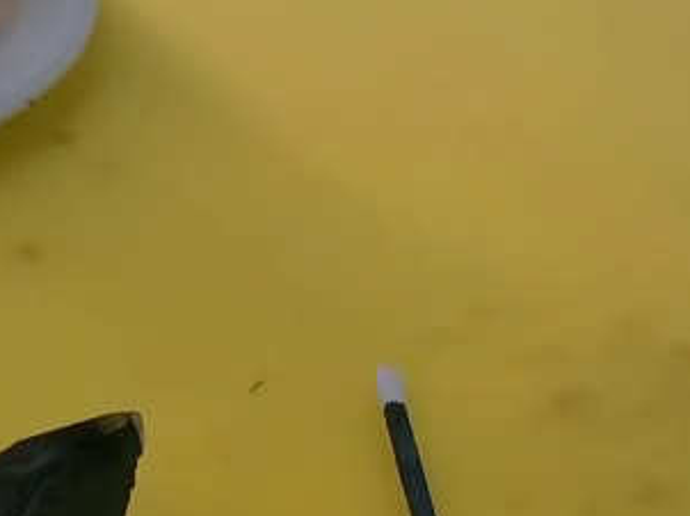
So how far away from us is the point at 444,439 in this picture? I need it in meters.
Roughly 0.155 meters

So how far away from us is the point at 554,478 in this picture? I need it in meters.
Roughly 0.152 meters

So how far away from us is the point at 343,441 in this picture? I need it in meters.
Roughly 0.151 meters

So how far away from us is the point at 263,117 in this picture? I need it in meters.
Roughly 0.206 meters

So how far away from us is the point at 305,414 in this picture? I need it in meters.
Roughly 0.153 meters

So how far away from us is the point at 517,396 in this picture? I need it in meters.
Roughly 0.164 meters

